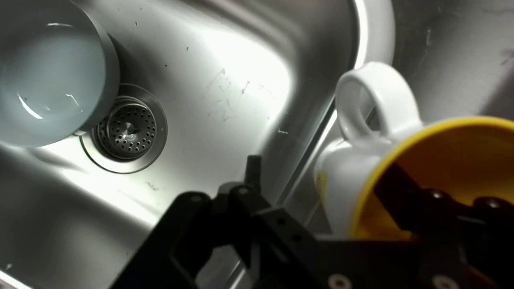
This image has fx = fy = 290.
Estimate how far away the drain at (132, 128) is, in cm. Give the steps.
Actual span ≈ 11.7 cm
Edge pixels: (102, 167), (156, 99)
Span in the image = √((156 - 102)² + (167 - 99)²) = 87 px
Distance from the camera = focal length × actual span / span in the image = 290 × 11.7 / 87 = 39.0 cm
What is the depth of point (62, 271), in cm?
28.1
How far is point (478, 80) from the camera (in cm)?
22.9
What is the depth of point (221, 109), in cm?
38.2
